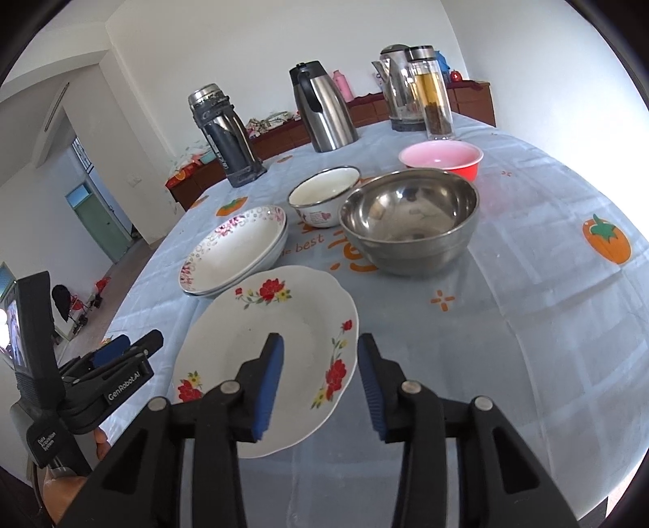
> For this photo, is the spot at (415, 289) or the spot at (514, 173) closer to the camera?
The spot at (415, 289)
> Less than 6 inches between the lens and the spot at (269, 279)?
No
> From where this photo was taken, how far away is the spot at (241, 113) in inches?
About 87.9 inches
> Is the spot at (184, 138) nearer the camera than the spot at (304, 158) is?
No
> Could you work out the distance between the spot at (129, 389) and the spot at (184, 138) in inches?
About 130.1 inches
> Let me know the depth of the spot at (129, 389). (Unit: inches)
About 4.8 inches
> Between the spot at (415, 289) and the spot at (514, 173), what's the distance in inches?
About 10.9 inches
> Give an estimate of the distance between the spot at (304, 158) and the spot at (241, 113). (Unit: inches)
About 91.8 inches
